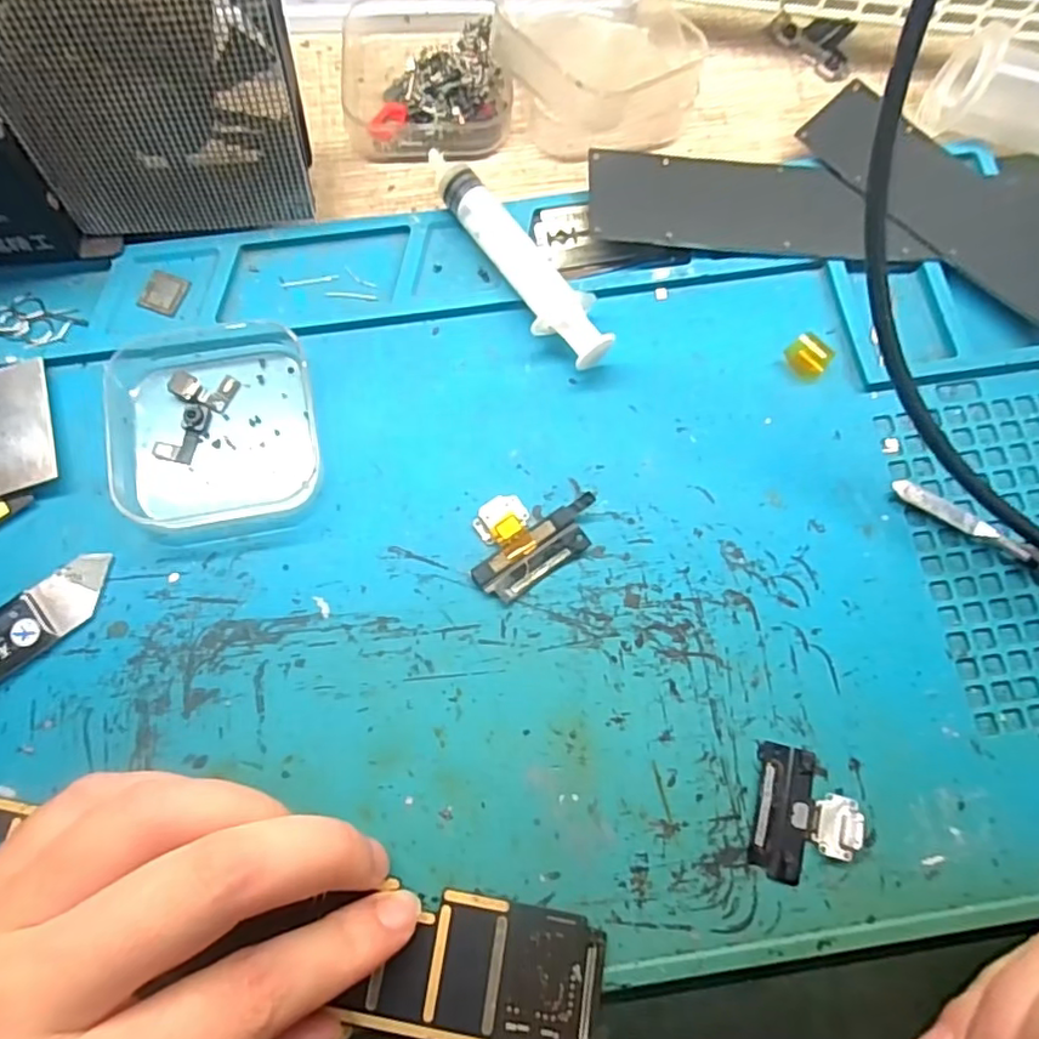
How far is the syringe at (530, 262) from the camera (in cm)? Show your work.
Edges: (429, 163), (599, 361)
Real span ≈ 8.8 cm
Apparent span = √((599 - 429)² + (361 - 163)²) = 261 px
Focal length ≈ 680 px
Distance from the camera = focal length · real span / apparent span = 680 · 8.8 / 261 = 22.9 cm
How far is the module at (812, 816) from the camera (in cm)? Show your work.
Edges: (794, 747), (794, 886)
Real span ≈ 3.9 cm
Apparent span = 886 - 747 = 139 px
Distance from the camera = focal length · real span / apparent span = 680 · 3.9 / 139 = 19.1 cm
